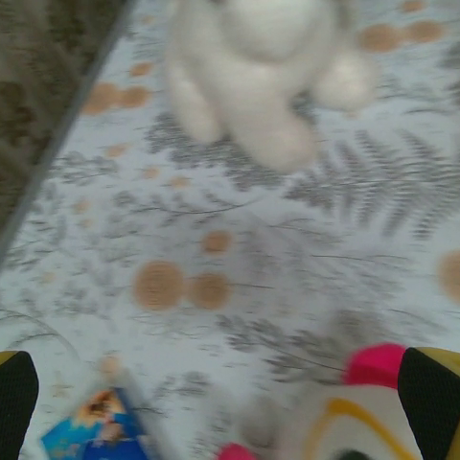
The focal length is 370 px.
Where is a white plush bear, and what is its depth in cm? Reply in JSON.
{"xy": [241, 57], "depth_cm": 22.8}
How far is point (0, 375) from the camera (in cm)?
8.0
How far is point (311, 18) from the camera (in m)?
0.21
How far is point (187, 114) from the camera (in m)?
0.30
